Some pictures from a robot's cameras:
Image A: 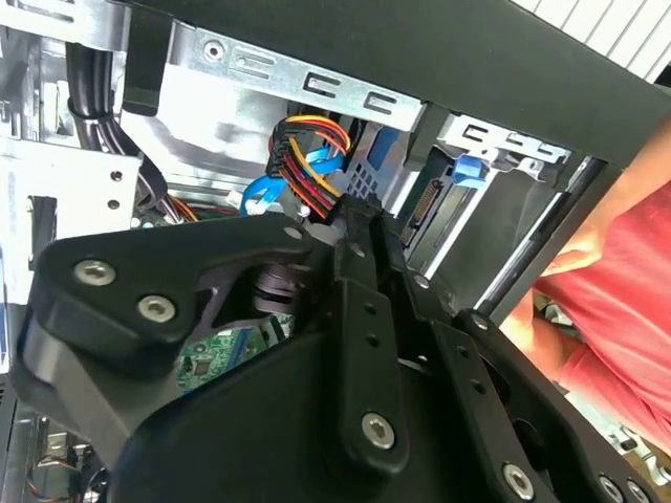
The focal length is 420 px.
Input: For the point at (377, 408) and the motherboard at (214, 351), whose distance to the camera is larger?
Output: motherboard at (214, 351)
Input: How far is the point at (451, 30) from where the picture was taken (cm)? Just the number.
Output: 12.8
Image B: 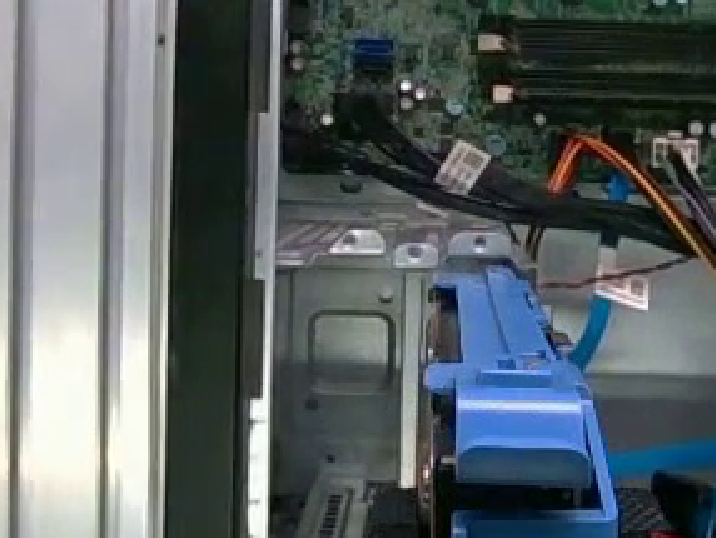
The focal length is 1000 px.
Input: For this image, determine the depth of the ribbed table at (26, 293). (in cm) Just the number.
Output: 45.3
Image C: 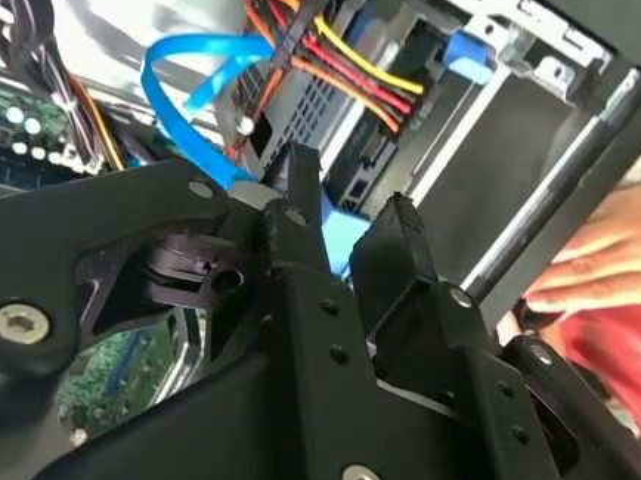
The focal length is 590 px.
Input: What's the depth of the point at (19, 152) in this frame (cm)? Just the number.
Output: 29.8
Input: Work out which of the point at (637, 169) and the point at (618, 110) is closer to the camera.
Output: point at (618, 110)
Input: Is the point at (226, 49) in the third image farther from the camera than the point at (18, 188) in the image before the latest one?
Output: no
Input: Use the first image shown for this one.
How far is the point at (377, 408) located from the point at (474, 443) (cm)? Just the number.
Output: 1.8
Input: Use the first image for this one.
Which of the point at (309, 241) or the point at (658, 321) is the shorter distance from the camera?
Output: point at (309, 241)
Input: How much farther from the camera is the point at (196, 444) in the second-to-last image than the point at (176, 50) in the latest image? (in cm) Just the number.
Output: 7.5
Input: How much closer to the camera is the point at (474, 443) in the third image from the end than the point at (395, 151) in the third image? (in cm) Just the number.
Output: 14.4
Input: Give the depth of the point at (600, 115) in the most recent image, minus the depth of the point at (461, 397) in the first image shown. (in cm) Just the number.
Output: 13.6
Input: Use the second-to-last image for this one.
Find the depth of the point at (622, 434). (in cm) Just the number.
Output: 44.1
